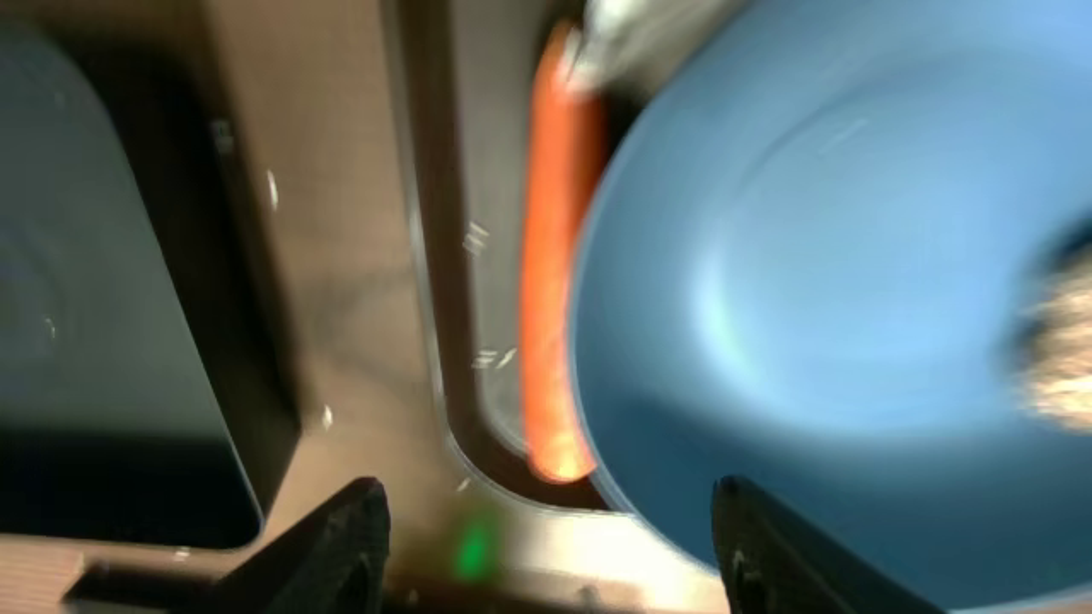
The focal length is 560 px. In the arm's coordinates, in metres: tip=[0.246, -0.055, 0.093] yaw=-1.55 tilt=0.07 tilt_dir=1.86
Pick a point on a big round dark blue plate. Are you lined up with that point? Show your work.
Big round dark blue plate: pixel (843, 202)
Where the gripper would land: (561, 335)
Error right in the image ≈ 0.083 m
Error up in the image ≈ 0.026 m
Image right, in the arm's axes = (cos(yaw), sin(yaw)) = (cos(-1.55), sin(-1.55)) = (0.021, -1.000)
Image up, in the arm's axes = (-sin(yaw), cos(yaw)) = (1.000, 0.021)
Move = error right × image right + error up × image up = 0.083 × (0.021, -1.000) + 0.026 × (1.000, 0.021) = (0.028, -0.082) m
Target = tip + move = (0.246, -0.055) + (0.028, -0.082) = (0.274, -0.137) m
Distance to move = √(0.028² + (-0.082)²) = 0.087 m
Lined up (within 0.02 m)? 0.087 ≥ 0.02, so no
